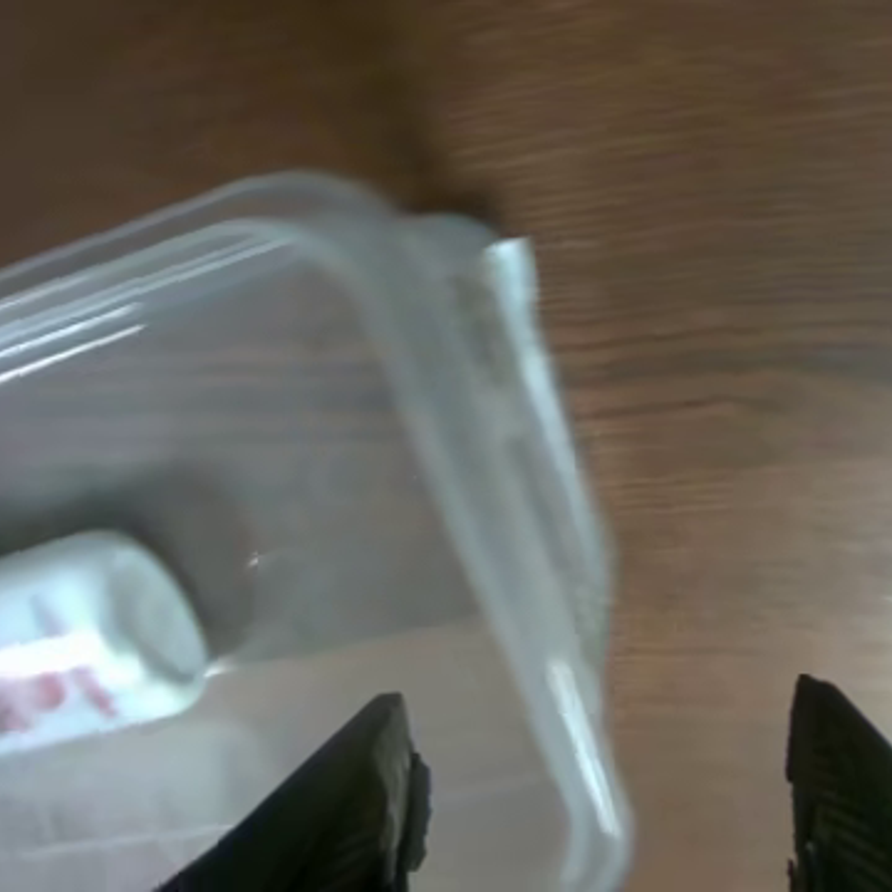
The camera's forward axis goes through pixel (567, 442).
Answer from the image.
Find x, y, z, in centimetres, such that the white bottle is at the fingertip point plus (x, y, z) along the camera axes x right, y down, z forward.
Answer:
(-15.9, 2.7, 13.7)
